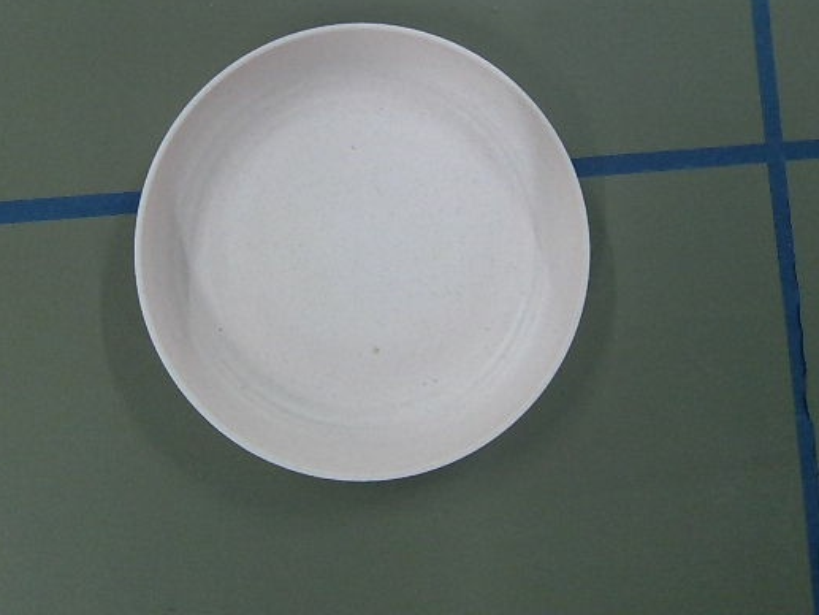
Q: Tell me if the pink plate is wider than 100mm.
(A) Yes
(B) No
A: (A)
